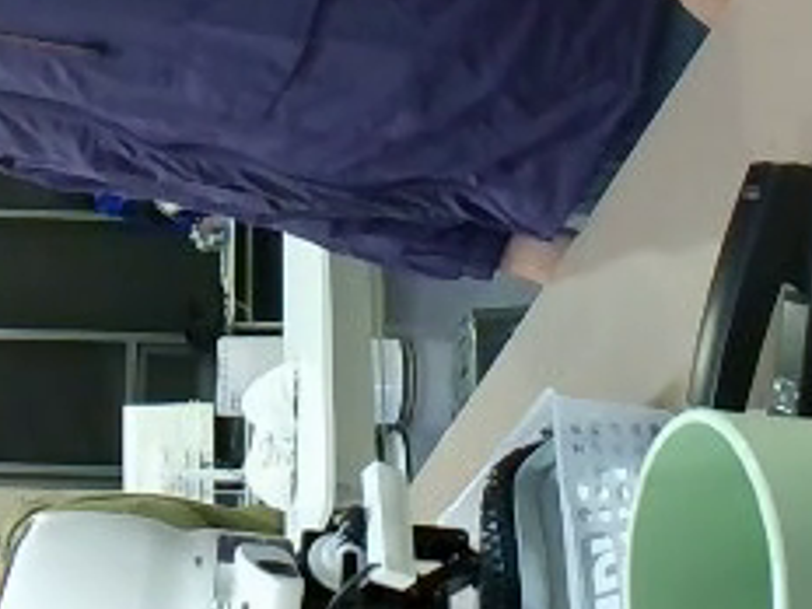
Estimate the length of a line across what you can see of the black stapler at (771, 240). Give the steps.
Actual span ≈ 8.6 cm
Opposite edges: (758, 368), (780, 166)
Span in pixels = sqrt((780 - 758)^2 + (368 - 166)^2) = 203 px
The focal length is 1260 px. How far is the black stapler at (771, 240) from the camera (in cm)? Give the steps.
Depth = focal length * actual span / span in pixels = 1260 * 8.6 / 203 = 53.4 cm
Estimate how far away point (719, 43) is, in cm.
63.8
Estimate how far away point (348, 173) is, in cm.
82.1
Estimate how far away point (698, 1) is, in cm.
73.3
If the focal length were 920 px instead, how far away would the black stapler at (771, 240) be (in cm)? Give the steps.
Depth = focal length * actual span / span in pixels = 920 * 8.6 / 203 = 39.0 cm
